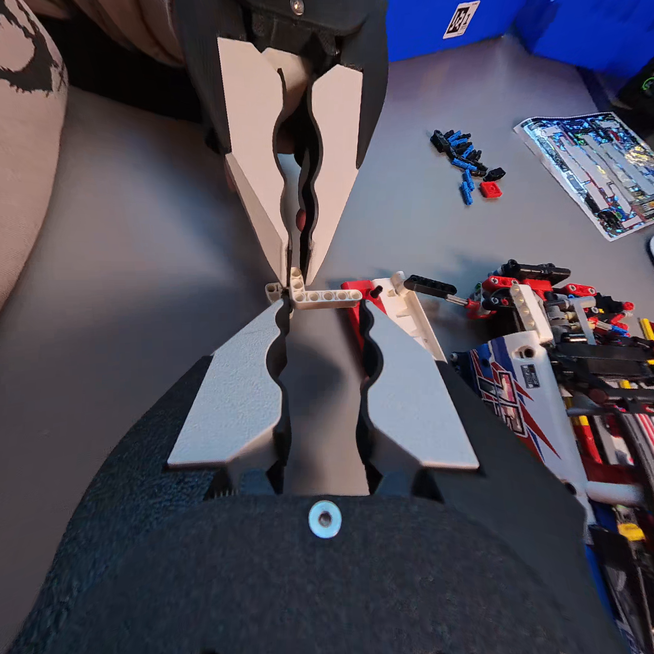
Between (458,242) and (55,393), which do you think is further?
(458,242)

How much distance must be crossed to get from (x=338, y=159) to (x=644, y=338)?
0.294m

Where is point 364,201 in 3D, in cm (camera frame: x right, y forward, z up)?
(3.2, 22.8, 10.4)

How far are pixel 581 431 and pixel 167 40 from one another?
32.6 cm

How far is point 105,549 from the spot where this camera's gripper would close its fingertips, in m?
0.124

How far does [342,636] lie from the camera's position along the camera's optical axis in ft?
0.124

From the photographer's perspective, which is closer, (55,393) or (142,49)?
(55,393)

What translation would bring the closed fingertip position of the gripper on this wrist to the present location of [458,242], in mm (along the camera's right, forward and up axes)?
(111, 78, 57)

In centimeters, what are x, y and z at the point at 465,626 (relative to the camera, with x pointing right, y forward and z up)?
(1.9, 3.9, -4.2)

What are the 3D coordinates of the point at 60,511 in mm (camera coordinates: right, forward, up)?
(-119, 123, -83)

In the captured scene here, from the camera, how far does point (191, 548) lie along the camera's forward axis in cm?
4.6

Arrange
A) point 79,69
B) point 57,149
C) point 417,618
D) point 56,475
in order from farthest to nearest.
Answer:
point 79,69
point 57,149
point 56,475
point 417,618

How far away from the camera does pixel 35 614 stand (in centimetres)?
4.3

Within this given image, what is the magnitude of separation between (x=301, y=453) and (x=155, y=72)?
0.965ft

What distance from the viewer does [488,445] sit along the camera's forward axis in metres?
0.066

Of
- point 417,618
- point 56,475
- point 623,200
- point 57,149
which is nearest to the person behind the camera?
point 417,618

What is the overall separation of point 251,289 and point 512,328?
176mm

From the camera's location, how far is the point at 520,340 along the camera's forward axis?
0.152 m

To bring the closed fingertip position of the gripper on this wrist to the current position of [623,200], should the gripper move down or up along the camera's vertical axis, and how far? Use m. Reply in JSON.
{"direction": "up", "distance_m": 0.119}

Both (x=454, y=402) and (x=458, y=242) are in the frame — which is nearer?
(x=454, y=402)

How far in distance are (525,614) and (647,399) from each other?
0.473ft

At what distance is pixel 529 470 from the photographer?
0.061 meters

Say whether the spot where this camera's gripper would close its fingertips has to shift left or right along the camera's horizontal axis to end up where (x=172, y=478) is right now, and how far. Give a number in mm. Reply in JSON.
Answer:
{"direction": "left", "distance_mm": 33}

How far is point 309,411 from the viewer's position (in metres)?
0.159

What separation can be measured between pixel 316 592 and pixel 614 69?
0.706 metres

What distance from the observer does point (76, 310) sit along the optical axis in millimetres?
155

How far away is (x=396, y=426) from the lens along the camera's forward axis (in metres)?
0.071
